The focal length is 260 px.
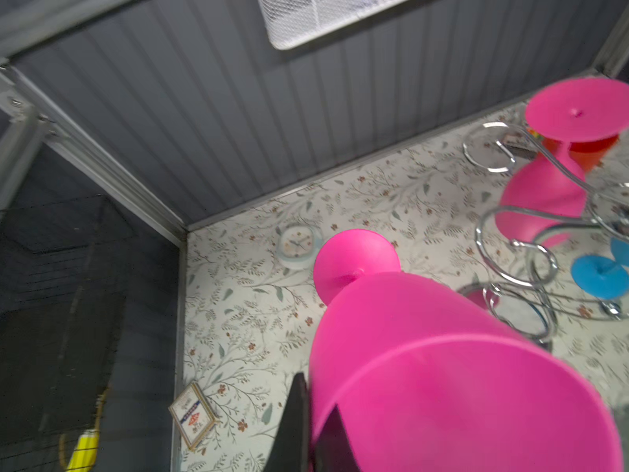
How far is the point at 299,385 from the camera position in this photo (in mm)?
84

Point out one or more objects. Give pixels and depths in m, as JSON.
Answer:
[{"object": "small clock", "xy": [296, 245], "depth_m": 0.600}, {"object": "card box", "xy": [193, 412], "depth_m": 0.489}]

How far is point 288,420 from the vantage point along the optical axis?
71 millimetres

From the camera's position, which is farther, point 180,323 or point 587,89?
point 180,323

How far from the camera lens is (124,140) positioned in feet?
1.80

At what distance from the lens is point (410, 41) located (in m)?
0.54

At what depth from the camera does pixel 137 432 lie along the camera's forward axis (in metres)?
0.47

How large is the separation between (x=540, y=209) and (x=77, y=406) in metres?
0.54

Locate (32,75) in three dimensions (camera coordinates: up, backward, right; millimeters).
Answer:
(249, -429, -469)

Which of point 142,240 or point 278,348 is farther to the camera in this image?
point 142,240

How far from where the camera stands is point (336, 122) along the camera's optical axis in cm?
64.5

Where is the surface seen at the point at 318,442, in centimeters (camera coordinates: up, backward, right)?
(-4.7, -6.4, 0.1)

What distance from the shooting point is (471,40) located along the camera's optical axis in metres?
0.57

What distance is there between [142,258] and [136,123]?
282 millimetres

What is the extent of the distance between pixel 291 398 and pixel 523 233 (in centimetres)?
38.0

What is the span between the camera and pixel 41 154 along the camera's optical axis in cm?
45.6

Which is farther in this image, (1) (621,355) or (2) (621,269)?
(2) (621,269)

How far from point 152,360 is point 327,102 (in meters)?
0.64
